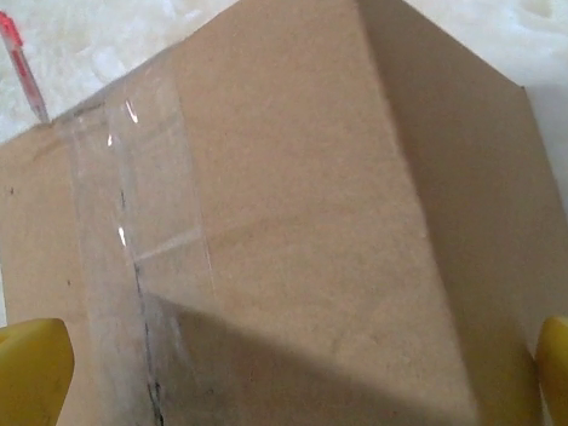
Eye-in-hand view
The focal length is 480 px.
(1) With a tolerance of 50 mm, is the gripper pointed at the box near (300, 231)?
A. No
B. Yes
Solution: B. Yes
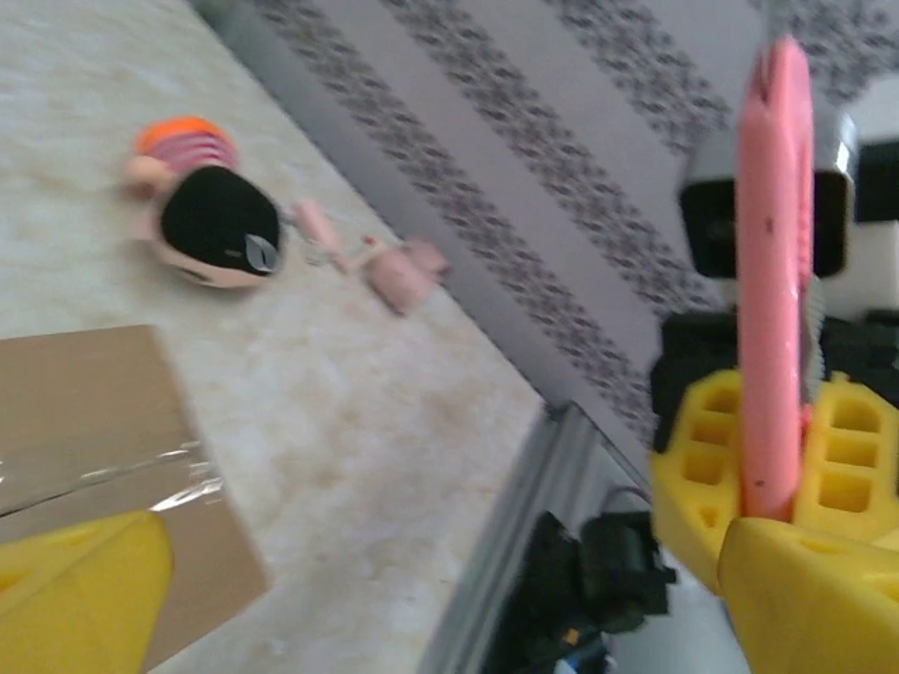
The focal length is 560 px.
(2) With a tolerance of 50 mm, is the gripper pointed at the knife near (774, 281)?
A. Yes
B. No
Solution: B. No
